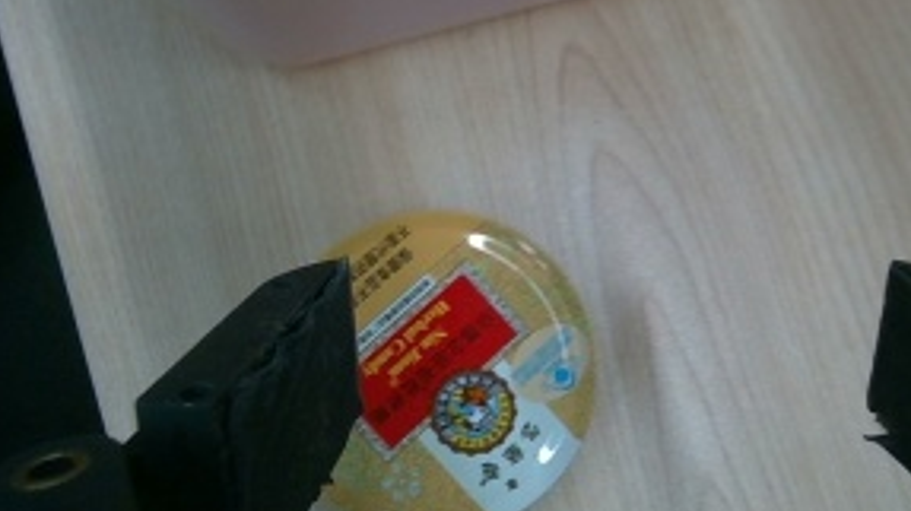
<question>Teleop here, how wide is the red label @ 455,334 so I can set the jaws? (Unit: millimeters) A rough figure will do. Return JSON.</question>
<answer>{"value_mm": 15}</answer>
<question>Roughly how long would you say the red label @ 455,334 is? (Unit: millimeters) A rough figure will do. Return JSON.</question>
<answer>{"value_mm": 35}</answer>
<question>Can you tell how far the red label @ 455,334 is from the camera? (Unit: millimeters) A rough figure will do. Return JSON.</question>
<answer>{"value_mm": 150}</answer>
